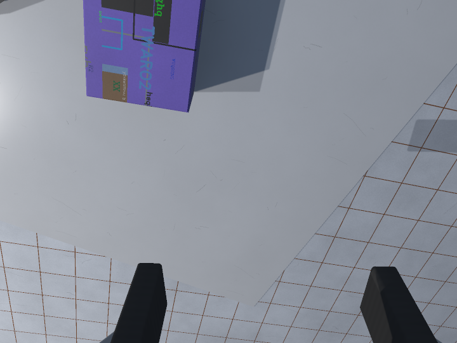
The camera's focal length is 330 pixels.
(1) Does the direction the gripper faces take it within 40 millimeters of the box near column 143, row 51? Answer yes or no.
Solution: no
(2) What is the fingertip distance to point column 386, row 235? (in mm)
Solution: About 199 millimeters straight-line.
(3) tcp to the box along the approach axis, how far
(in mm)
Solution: I'd say 89 millimeters.
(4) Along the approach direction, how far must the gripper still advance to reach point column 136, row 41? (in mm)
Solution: Point column 136, row 41: 89 millimeters.
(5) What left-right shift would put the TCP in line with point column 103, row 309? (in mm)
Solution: 133 millimeters left or so.
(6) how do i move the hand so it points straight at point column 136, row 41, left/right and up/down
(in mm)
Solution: Adjust 57 millimeters left and 63 millimeters up.
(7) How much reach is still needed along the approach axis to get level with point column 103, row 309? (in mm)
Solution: Still 125 millimeters.
